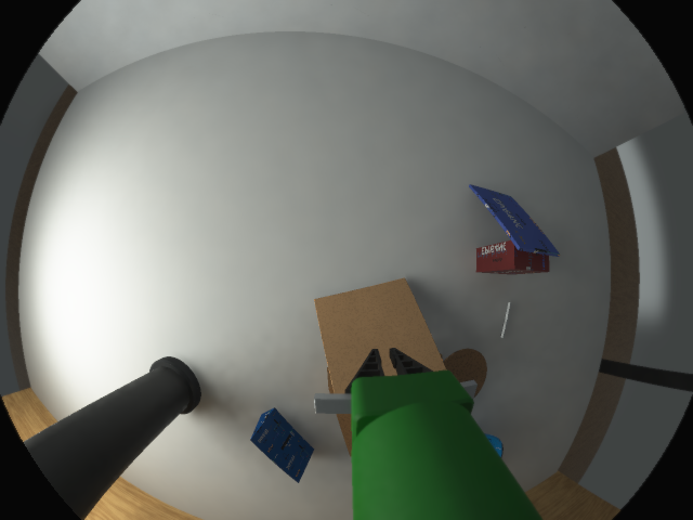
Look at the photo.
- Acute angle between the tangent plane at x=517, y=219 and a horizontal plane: 39 degrees
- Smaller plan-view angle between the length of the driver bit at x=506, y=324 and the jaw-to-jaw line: 75 degrees
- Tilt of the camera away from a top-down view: 8 degrees
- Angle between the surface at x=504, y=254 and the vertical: 0 degrees
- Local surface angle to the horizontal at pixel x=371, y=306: 36 degrees
